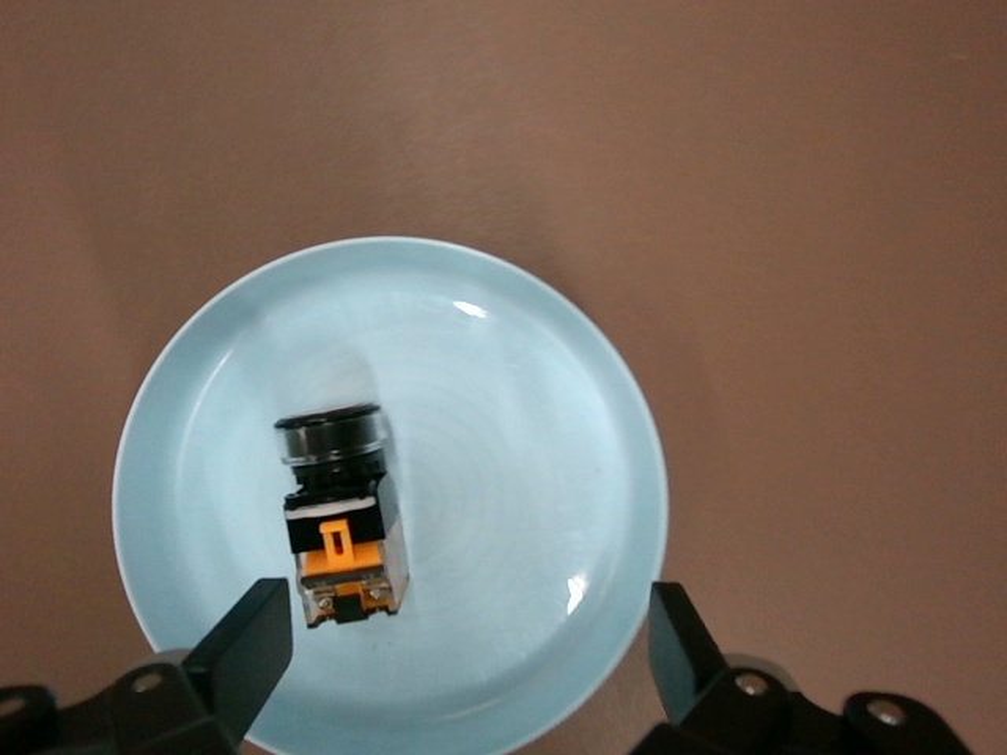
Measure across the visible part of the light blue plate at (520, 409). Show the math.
True span ≈ 18.6 cm
Edge pixels: (112, 496), (667, 496)
Apparent span = 667 - 112 = 555 px
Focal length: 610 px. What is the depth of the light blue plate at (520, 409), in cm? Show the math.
Depth = focal length * true span / apparent span = 610 * 18.6 / 555 = 20.4 cm
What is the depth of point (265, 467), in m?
0.22
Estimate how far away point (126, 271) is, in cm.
21.3
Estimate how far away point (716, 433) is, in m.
0.23
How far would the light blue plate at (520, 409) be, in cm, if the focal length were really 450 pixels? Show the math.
Depth = focal length * true span / apparent span = 450 * 18.6 / 555 = 15.1 cm
